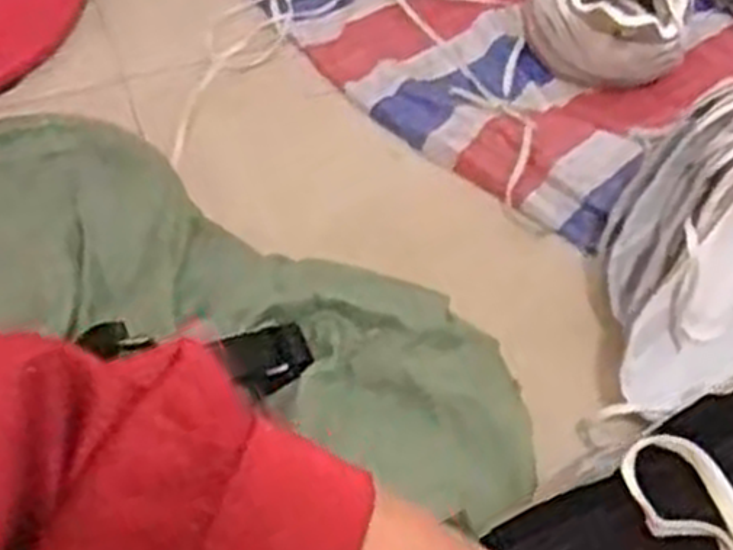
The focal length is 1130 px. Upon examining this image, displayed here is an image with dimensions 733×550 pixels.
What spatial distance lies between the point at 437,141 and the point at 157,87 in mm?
344

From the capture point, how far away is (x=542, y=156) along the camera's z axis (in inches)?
44.81

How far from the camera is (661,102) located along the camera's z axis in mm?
1234

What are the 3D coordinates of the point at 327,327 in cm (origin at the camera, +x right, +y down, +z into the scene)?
(-3.1, 4.2, 96.1)

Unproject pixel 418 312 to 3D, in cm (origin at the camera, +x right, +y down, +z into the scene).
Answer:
(4.7, 3.2, 100.8)

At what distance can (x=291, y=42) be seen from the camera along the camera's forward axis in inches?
51.88

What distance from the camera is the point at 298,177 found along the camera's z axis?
1136mm

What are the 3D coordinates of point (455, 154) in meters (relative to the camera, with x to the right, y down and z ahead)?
(0.092, -0.124, 1.156)

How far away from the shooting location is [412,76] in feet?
4.121

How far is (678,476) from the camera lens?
42.8 cm

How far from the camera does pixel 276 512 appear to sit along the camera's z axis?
29.0cm

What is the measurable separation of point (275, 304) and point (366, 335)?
0.266 ft

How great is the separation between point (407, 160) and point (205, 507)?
888 mm

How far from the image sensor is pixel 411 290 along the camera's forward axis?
3.383 feet

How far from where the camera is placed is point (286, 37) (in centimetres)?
131.9

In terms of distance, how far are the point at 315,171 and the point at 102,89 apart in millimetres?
318
